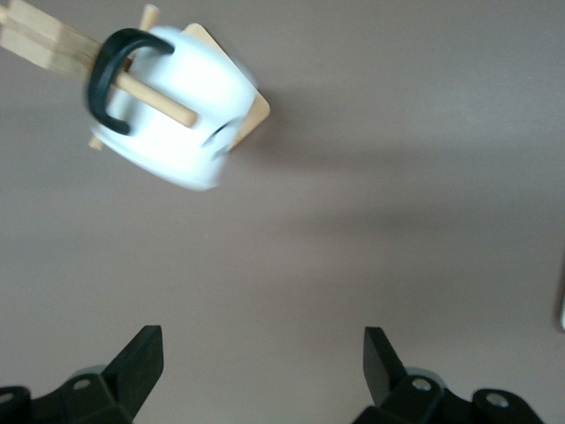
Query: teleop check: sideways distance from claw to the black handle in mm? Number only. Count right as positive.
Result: -78
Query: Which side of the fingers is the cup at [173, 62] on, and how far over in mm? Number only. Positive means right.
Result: -58
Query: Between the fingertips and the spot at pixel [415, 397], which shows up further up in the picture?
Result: the fingertips
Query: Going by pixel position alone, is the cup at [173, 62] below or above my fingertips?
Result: above
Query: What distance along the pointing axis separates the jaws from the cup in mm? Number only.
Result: 57
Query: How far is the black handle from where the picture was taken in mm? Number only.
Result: 188
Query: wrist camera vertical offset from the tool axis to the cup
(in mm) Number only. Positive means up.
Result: +152
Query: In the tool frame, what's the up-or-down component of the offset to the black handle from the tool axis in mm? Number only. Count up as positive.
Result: +157
